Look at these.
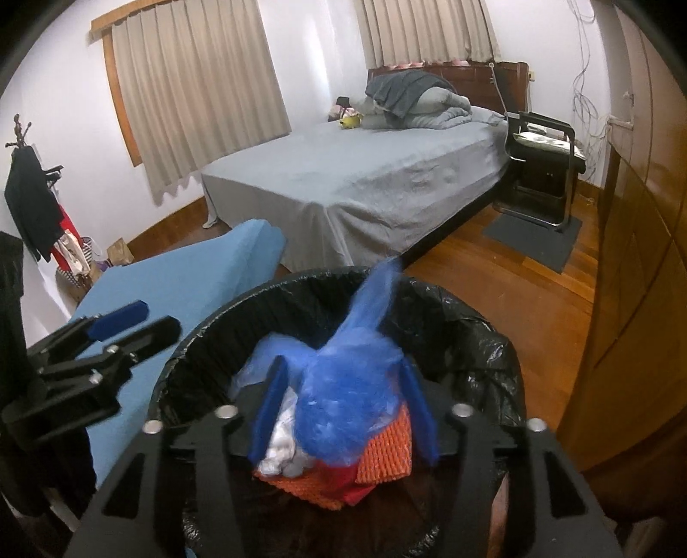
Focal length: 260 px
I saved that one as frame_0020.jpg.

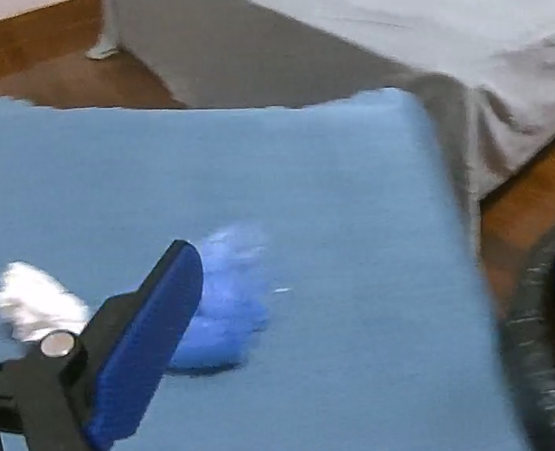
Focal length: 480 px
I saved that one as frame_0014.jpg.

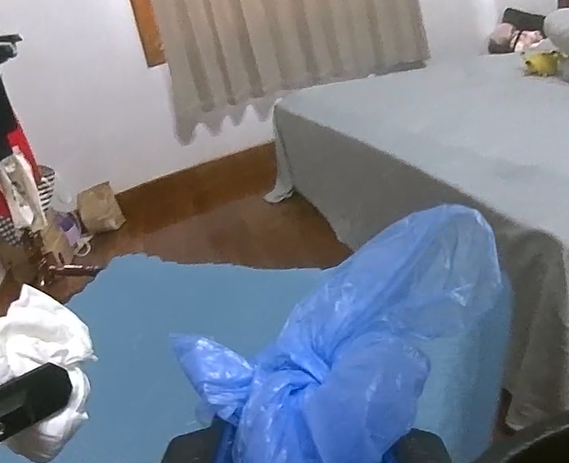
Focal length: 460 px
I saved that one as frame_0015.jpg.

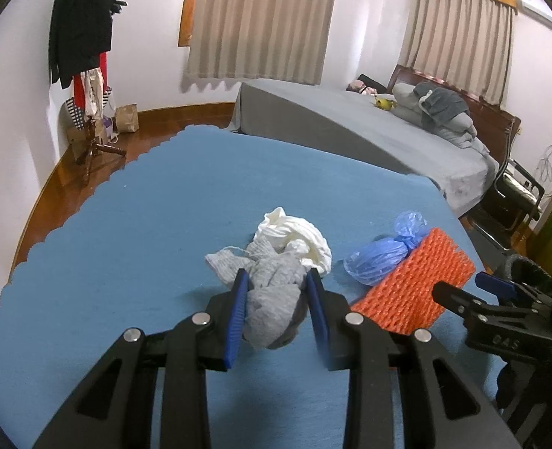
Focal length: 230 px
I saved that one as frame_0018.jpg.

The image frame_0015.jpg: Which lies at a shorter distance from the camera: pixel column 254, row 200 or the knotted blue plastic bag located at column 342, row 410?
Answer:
the knotted blue plastic bag located at column 342, row 410
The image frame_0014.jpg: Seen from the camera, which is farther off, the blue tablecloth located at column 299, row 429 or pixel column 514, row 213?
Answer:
pixel column 514, row 213
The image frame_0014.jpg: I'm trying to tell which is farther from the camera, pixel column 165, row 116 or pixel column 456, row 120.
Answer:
pixel column 456, row 120
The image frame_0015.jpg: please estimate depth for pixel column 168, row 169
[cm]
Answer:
260.9 cm
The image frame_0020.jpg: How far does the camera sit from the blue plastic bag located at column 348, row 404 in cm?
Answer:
10.6 cm
